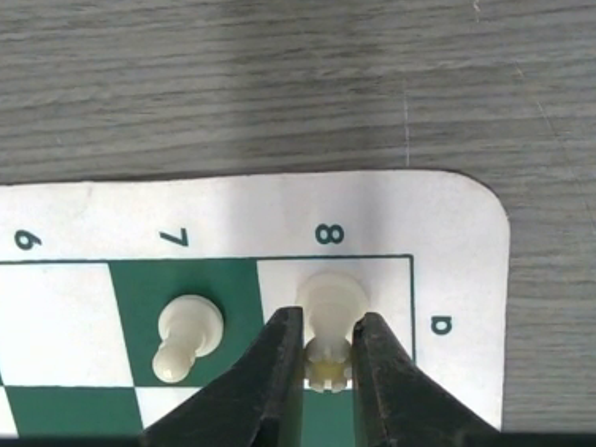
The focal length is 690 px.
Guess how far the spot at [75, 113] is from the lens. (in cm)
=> 15.9
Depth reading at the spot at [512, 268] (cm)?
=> 15.7
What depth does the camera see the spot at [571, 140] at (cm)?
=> 14.5
